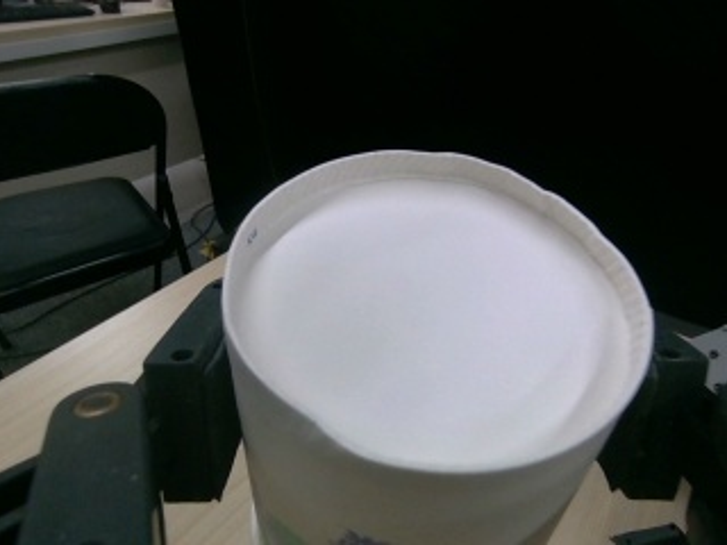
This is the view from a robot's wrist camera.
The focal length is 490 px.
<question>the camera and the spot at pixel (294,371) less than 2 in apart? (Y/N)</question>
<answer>N.</answer>
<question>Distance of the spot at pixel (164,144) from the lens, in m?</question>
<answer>About 0.992 m.</answer>
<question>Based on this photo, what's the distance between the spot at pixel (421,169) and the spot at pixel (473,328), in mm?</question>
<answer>About 38 mm.</answer>
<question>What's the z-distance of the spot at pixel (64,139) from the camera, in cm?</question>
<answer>About 85.0 cm.</answer>
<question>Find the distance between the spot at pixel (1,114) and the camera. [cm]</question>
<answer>About 76.0 cm.</answer>
